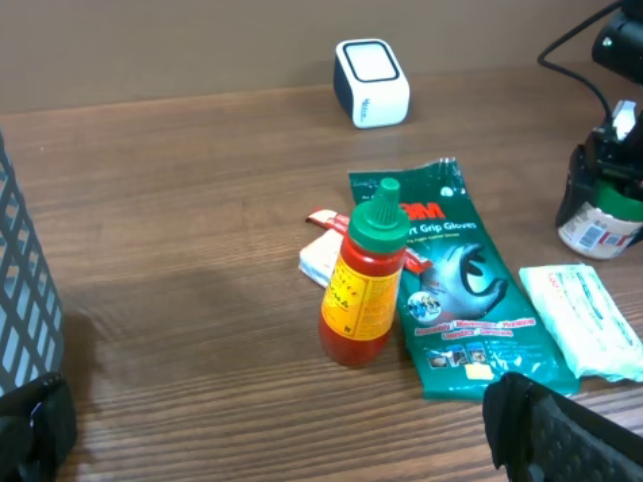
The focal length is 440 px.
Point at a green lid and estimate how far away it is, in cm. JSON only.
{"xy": [380, 226], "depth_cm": 28.7}
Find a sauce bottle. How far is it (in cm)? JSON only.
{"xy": [358, 305], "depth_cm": 32.6}
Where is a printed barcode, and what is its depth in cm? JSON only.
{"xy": [592, 234], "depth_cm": 45.9}
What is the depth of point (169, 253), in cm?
47.5
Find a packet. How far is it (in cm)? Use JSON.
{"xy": [592, 332], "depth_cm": 37.7}
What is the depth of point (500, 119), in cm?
68.8
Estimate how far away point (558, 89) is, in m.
0.766
